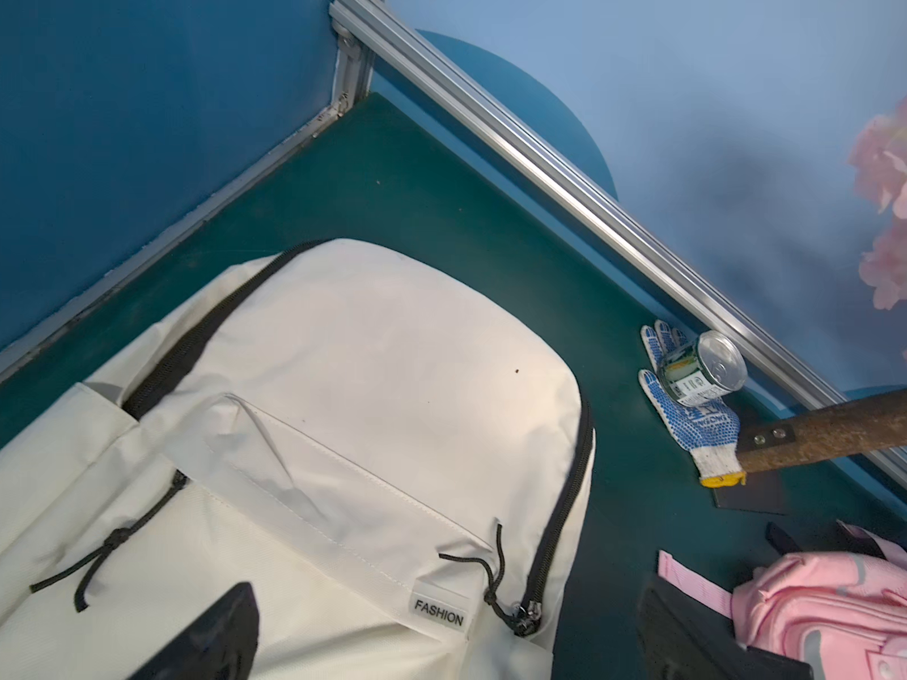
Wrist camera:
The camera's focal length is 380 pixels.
For the fingers to line up with the small can @ (702,372), the hand should shift 29 cm right.
Depth-wise, along the approach, the small can @ (702,372) lies in front of the fingers by 32 cm.
